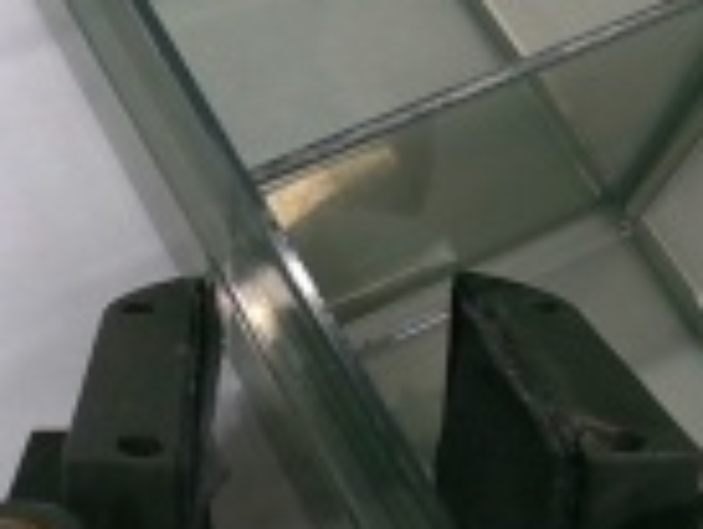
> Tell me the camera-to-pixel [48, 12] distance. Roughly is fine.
Roughly 13 centimetres.
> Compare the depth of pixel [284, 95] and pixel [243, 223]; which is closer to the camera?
Pixel [243, 223].
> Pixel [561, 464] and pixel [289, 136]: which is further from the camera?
Pixel [289, 136].
